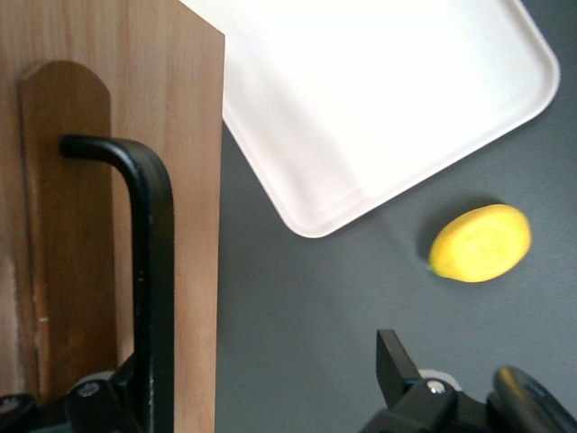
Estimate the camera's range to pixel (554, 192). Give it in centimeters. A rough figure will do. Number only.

30

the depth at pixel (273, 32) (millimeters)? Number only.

342

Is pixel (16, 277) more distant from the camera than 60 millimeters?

Yes

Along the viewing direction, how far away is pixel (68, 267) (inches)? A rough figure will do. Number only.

4

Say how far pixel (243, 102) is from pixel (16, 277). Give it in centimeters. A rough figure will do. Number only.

30

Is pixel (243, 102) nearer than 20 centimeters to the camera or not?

No

